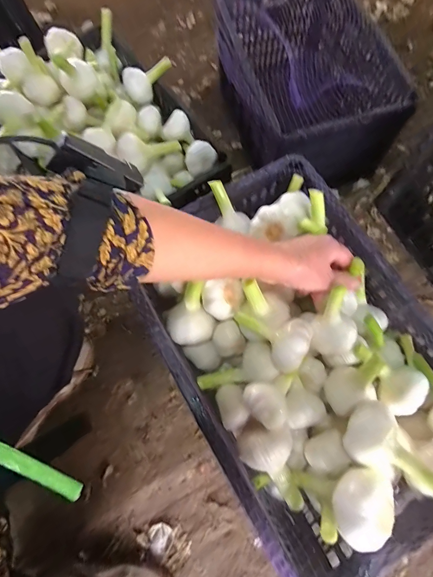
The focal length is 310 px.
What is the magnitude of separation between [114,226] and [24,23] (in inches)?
51.56

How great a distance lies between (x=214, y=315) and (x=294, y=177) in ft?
0.722

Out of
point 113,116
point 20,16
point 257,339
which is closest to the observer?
point 257,339

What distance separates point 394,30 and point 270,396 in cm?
126.5

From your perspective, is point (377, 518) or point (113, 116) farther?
point (113, 116)

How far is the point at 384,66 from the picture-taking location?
639 millimetres

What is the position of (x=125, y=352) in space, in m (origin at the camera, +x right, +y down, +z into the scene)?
(-0.170, 0.119, 0.597)

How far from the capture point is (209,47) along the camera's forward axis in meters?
1.014

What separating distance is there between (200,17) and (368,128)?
808mm

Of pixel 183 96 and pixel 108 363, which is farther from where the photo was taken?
pixel 183 96

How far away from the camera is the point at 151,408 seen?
55.7 cm

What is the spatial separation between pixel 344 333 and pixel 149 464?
396 mm

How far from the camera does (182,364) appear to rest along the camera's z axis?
373 millimetres

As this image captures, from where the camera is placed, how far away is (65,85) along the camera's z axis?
56.2 centimetres

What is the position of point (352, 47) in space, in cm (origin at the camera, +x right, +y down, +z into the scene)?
(31.7, -56.3, 69.6)

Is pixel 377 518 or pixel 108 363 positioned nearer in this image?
pixel 377 518

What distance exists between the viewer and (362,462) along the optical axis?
308mm

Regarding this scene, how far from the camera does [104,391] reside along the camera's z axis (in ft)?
1.904

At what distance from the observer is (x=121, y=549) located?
19.81 inches

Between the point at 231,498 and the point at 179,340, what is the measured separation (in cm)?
30.8

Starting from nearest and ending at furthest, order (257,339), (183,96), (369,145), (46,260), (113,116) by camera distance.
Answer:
1. (46,260)
2. (257,339)
3. (113,116)
4. (369,145)
5. (183,96)

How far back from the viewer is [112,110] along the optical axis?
0.547 meters

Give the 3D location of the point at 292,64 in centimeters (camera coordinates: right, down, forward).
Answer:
(20.7, -60.7, 81.6)
